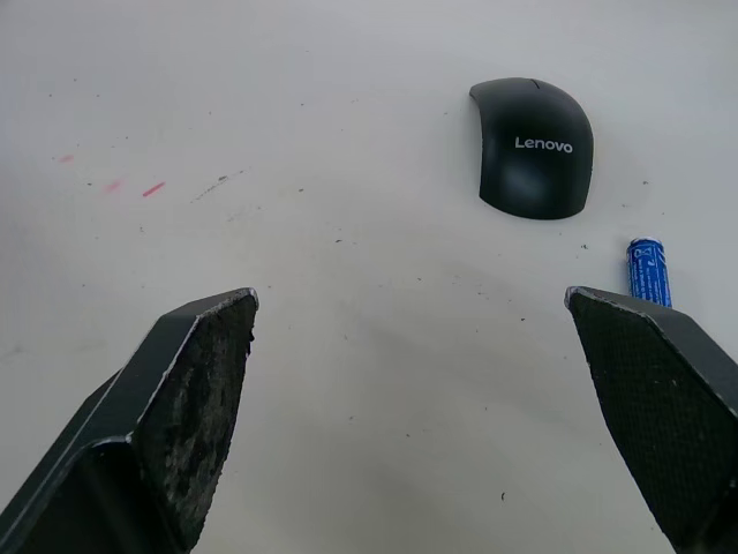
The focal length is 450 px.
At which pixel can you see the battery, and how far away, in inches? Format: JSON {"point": [647, 268], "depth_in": 7.0}
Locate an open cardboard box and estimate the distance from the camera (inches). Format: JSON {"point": null, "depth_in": null}
